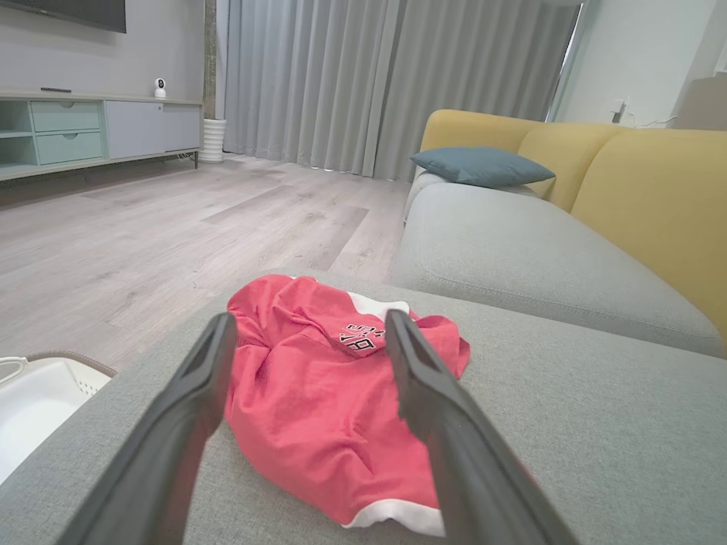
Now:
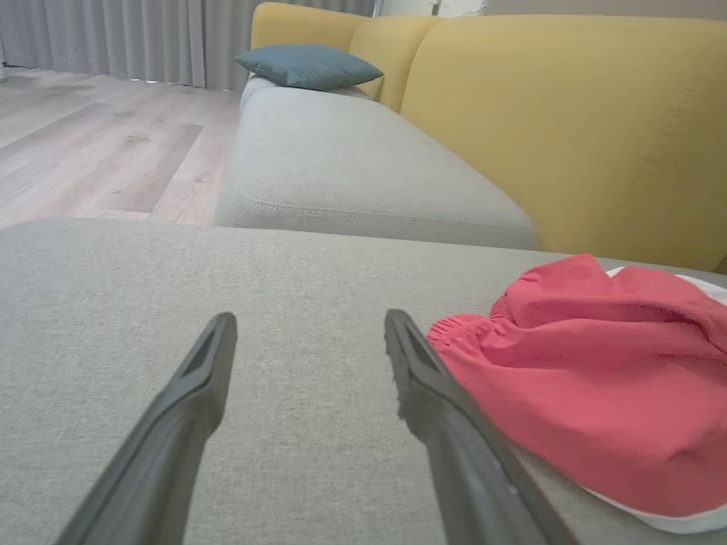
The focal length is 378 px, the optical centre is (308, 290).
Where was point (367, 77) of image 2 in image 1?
[538, 178]
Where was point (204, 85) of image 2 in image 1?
[372, 175]
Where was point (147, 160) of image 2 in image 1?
[323, 233]
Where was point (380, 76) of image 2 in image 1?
[552, 177]
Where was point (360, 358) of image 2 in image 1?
[548, 396]
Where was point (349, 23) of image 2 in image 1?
[521, 127]
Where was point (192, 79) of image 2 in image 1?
[362, 170]
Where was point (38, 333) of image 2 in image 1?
hidden
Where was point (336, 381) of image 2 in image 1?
[529, 406]
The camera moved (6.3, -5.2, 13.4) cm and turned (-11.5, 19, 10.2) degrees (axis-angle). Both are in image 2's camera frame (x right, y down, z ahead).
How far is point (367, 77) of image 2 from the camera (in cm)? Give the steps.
In image 1: (538, 178)
Lens distortion: small
With the camera's turn undone = (538, 178) rotated by (11.5, -19, -10.2) degrees = (375, 81)
Shift in x = 375 - 367 = 8 px, too small to triangulate
Depth by eye ≈ 161.1 cm
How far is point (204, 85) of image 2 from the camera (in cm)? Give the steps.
In image 1: (372, 175)
Lens distortion: small
With the camera's turn undone = (372, 175) rotated by (11.5, -19, -10.2) degrees = (215, 85)
Shift in x = 215 - 204 = 11 px
Pixels from centre = 215 - 308 = -93 px
Depth = (focal length * move right - pixels from centre * move ahead) / shift = (378 * 6.3 - (-93) * 13.4) / 11 = (2381.4 - (-1246.2)) / 11 = 3627.6 / 11 = 329.8 cm
